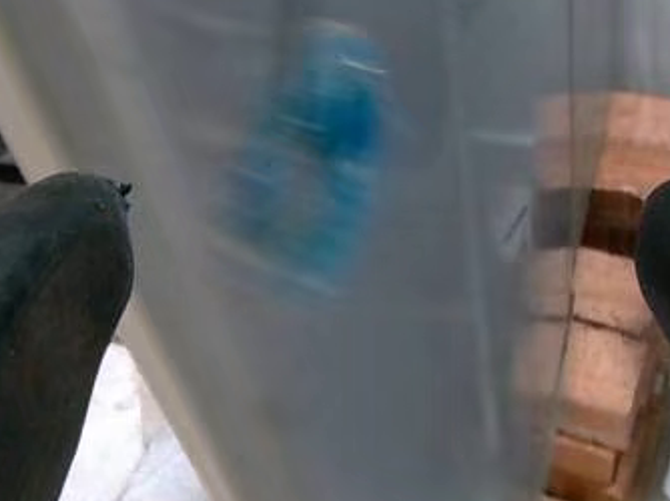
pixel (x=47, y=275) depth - 7.5 cm
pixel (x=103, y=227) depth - 8.9 cm
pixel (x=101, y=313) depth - 9.3 cm
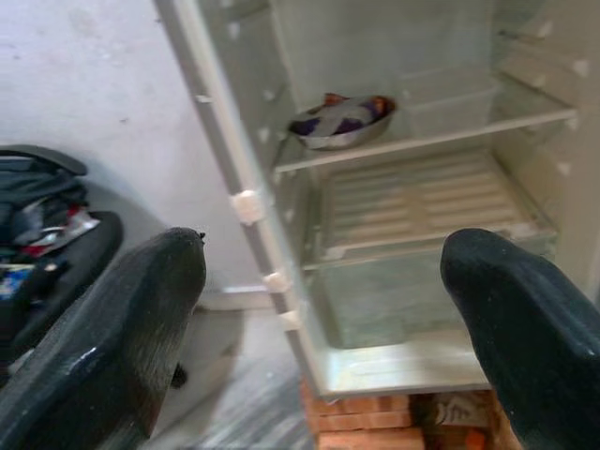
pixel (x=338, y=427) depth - 77.0 cm
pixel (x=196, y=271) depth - 9.7 cm
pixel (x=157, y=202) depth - 102.8 cm
